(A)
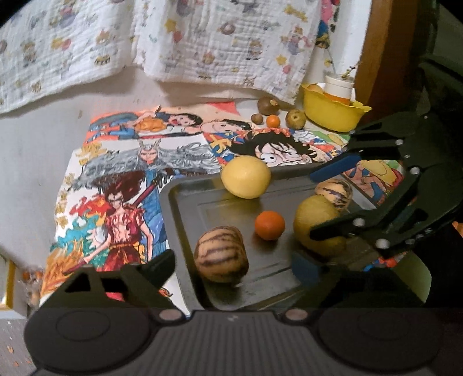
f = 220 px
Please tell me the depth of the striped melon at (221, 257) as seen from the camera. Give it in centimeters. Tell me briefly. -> The striped melon at (221, 257) sits about 16.0 cm away.
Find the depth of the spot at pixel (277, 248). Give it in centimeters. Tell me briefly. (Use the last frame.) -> Its depth is about 23.4 cm.
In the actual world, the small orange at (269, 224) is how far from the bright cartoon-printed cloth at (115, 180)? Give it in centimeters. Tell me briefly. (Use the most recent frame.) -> Somewhere around 21.5 cm.
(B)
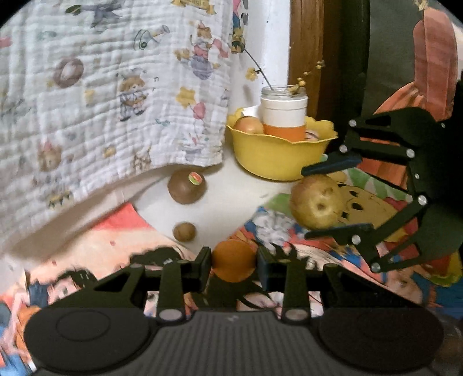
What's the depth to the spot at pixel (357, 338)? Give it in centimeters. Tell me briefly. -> It's 4.1 cm away.
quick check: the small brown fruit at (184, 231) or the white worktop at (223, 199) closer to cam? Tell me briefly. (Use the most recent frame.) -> Should be the small brown fruit.
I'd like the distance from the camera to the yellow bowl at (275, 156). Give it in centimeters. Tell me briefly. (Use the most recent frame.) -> Depth: 33.9 cm.
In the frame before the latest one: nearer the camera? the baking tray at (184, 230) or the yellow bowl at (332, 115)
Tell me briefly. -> Looks like the baking tray.
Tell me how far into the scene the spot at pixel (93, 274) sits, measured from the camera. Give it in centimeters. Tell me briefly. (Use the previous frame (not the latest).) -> About 8.0 cm.
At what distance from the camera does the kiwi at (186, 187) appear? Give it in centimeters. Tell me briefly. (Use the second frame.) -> It's 31.5 cm away.
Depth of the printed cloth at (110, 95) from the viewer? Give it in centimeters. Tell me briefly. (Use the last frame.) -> 19.8 cm or so.
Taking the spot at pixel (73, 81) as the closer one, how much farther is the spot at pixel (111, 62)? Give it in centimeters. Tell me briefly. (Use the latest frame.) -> The gap is 2.6 cm.
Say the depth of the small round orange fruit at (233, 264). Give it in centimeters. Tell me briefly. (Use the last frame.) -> Its depth is about 15.6 cm.
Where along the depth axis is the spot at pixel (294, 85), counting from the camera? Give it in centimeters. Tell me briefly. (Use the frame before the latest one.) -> Its depth is about 52.7 cm.
